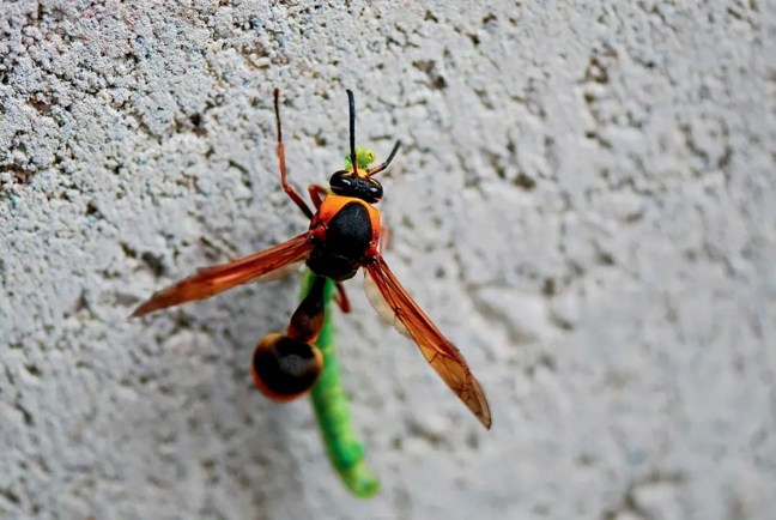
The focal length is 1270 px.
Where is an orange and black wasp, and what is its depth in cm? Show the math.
Position in the image: (334, 261)
Edges: (279, 245), (490, 412)
Apparent size = sqrt((490 - 279)^2 + (412 - 245)^2) = 269 px
Physical size ≈ 2.7 cm
Distance from the camera = focal length * physical size / apparent size = 1270 * 2.7 / 269 = 12.7 cm
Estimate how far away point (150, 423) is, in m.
0.14
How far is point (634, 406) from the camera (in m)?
0.15
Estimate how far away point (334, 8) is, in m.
0.13
